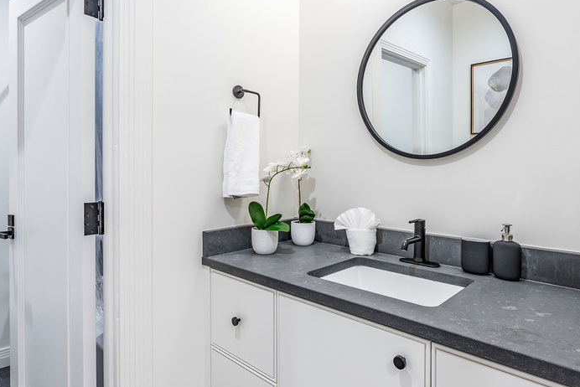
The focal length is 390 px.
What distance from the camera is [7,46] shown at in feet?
7.87

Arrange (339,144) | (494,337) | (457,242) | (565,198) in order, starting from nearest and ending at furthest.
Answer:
(494,337), (565,198), (457,242), (339,144)

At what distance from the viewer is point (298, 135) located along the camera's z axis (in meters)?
1.90

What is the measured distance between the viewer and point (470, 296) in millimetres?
1031

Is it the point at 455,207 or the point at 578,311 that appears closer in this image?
the point at 578,311

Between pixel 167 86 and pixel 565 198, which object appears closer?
pixel 565 198

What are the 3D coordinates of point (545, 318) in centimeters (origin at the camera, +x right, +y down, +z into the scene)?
(60, 29, 87)

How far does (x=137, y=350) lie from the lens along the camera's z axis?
1421mm

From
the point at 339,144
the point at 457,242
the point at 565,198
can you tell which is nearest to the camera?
the point at 565,198

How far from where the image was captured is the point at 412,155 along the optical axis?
1.45 m

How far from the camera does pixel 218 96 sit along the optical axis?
157 centimetres

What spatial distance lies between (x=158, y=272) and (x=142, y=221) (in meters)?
0.20

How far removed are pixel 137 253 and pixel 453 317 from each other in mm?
1036

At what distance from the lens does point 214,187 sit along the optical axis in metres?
1.58

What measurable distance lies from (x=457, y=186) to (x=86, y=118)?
1314 mm

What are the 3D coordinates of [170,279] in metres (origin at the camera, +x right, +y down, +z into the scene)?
(-0.43, 0.31, 1.49)

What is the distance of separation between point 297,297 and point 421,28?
1091 millimetres

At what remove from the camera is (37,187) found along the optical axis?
1613 mm

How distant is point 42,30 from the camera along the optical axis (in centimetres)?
156

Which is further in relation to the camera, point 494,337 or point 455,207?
point 455,207

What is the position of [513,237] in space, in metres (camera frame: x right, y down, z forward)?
(0.73, 0.14, 1.21)

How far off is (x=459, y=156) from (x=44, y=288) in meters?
1.66

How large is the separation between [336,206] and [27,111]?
136 centimetres
